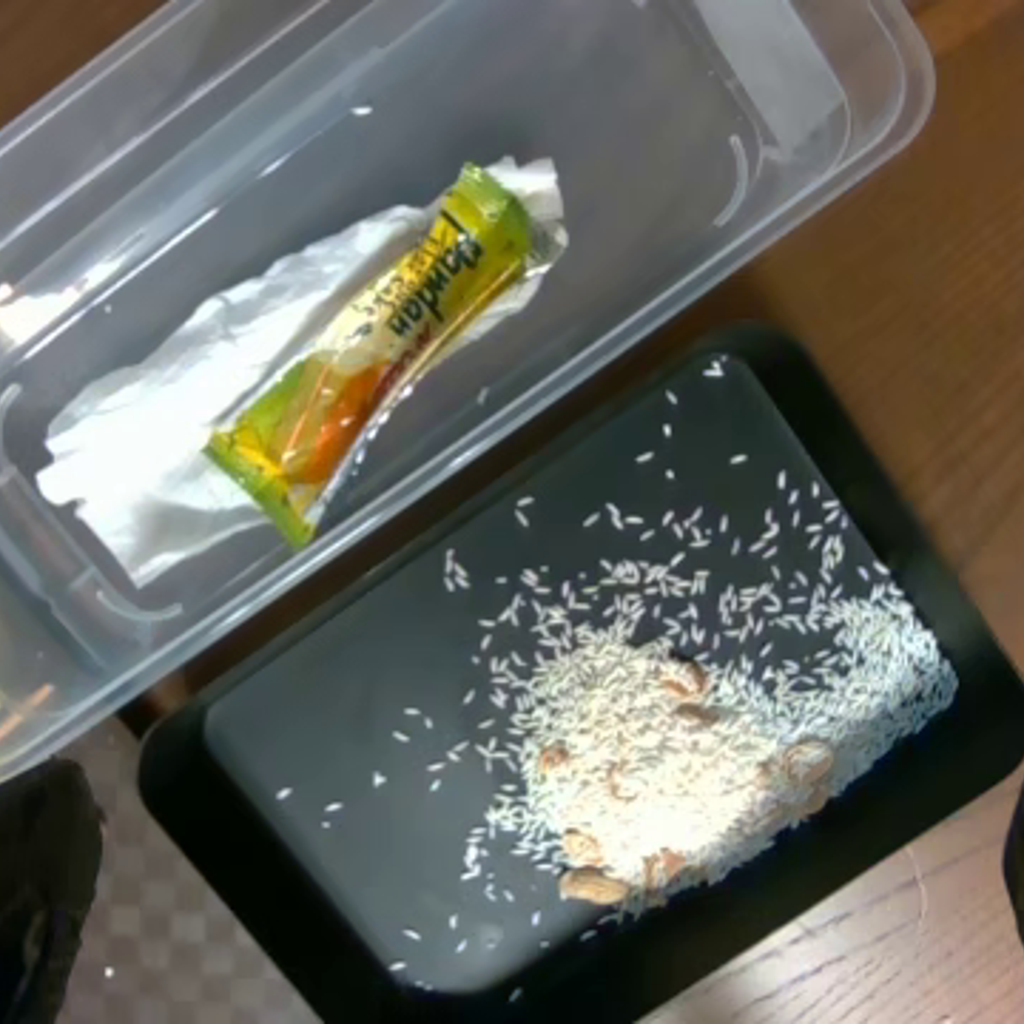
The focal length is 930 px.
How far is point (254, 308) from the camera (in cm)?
31.0
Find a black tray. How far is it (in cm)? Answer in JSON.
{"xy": [337, 886], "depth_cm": 36.0}
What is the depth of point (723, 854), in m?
0.361
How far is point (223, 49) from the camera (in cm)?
31.2
